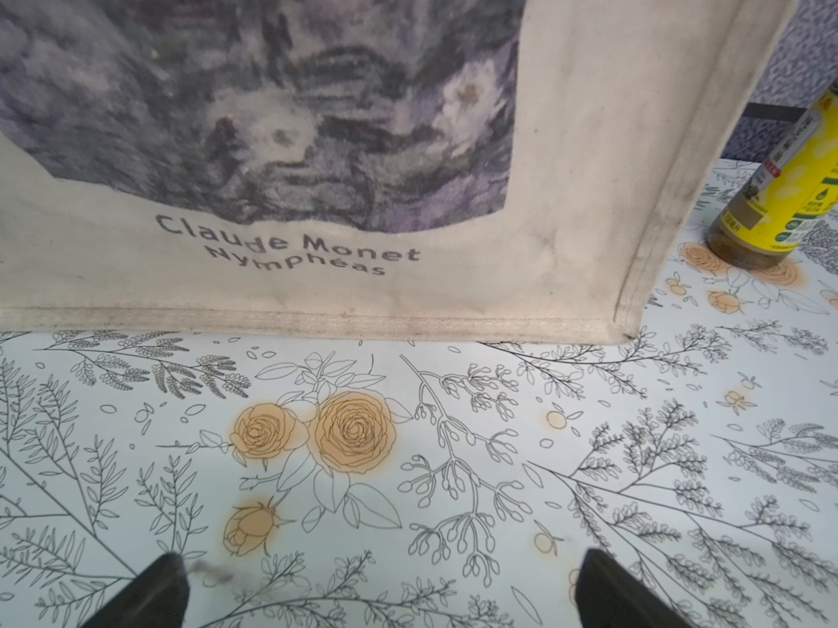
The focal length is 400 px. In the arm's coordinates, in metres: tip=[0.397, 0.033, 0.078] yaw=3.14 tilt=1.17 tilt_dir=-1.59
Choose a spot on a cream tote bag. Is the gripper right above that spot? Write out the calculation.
Cream tote bag: pixel (293, 284)
Going straight down, the gripper lands at: (369, 616)
Error right in the picture ≈ -0.037 m
Error up in the picture ≈ 0.118 m
Picture right, in the arm's axes = (cos(yaw), sin(yaw)) = (cos(3.14), sin(3.14)) = (-1.000, 0.002)
Picture up, in the arm's axes = (-sin(yaw), cos(yaw)) = (-0.002, -1.000)
Move = error right · picture right + error up · picture up = -0.037 · (-1.000, 0.002) + 0.118 · (-0.002, -1.000) = (0.037, -0.118) m
Goal = tip + move = (0.397, 0.033) + (0.037, -0.118) = (0.434, -0.085) m
Distance to move = √(0.037² + (-0.118)²) = 0.124 m
Lined up (within 0.02 m)? 0.124 ≥ 0.02, so no
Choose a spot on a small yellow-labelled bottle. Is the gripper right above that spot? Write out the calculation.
Small yellow-labelled bottle: pixel (811, 168)
Going straight down, the gripper lands at: (369, 616)
Error right in the picture ≈ 0.233 m
Error up in the picture ≈ 0.180 m
Picture right, in the arm's axes = (cos(yaw), sin(yaw)) = (cos(3.14), sin(3.14)) = (-1.000, 0.002)
Picture up, in the arm's axes = (-sin(yaw), cos(yaw)) = (-0.002, -1.000)
Move = error right · picture right + error up · picture up = 0.233 · (-1.000, 0.002) + 0.180 · (-0.002, -1.000) = (-0.233, -0.180) m
Goal = tip + move = (0.397, 0.033) + (-0.233, -0.180) = (0.164, -0.147) m
Distance to move = √((-0.233)² + (-0.180)²) = 0.294 m
Lined up (within 0.02 m)? 0.294 ≥ 0.02, so no
